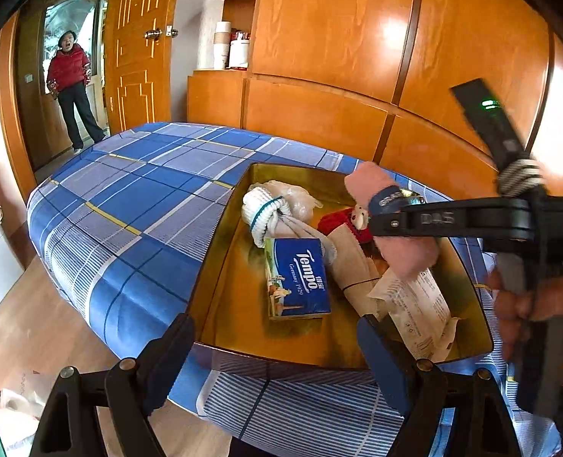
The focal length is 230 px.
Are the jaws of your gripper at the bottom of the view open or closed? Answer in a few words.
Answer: They are open.
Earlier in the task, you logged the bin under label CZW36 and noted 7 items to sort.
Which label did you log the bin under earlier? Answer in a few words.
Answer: Label CZW36
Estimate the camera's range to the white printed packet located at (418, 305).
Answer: roughly 7.2 in
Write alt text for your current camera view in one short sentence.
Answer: A shallow bin of assorted items sits on a blue checked bedspread, with a second black gripper reaching in from the right.
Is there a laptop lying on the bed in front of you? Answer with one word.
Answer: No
